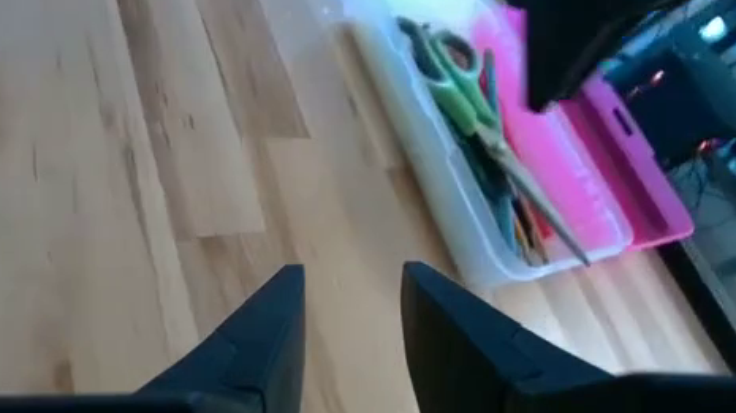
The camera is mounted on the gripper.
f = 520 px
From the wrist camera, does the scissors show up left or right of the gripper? right
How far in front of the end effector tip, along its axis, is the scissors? 24.3 centimetres
